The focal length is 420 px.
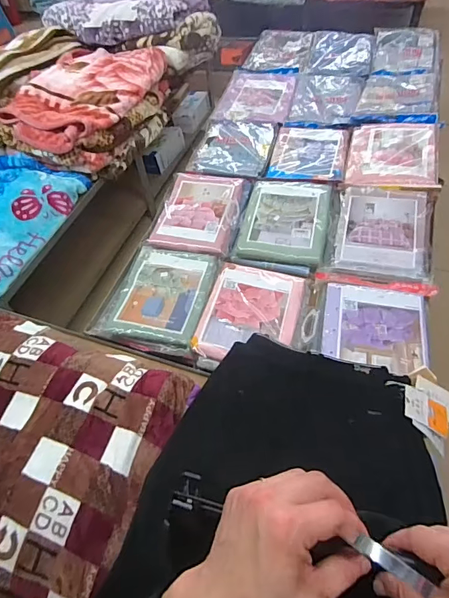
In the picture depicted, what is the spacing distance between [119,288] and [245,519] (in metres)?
1.06

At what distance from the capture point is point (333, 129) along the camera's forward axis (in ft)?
5.40

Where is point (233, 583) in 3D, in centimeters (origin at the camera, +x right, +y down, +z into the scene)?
(0.5, 18.4, 28.8)

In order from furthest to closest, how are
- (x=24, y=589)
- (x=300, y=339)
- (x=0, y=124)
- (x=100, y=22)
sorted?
(x=100, y=22) → (x=0, y=124) → (x=300, y=339) → (x=24, y=589)

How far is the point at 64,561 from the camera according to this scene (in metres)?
0.80

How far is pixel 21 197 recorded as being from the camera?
1.49 meters

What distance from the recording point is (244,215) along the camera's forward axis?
4.601 feet

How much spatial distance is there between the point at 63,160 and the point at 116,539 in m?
1.31

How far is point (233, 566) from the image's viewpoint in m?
0.29

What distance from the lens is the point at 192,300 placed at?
1217 mm

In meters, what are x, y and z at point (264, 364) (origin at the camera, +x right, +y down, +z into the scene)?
(0.094, 0.153, 1.014)

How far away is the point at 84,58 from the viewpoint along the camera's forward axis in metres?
1.75

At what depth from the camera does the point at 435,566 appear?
0.30 meters

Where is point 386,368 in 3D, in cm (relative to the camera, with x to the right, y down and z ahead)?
(37.8, 16.0, 101.1)

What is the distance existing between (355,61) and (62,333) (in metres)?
1.80

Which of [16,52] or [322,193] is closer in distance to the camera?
[322,193]

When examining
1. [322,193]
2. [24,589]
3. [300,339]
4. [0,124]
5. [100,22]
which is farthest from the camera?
[100,22]

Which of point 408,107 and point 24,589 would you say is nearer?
point 24,589

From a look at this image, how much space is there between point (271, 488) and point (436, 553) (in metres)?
0.11

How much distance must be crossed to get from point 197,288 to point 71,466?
582 mm

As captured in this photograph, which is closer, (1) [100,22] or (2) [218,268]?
(2) [218,268]

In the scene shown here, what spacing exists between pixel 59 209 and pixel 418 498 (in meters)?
1.40

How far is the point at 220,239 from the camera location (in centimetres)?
136.4
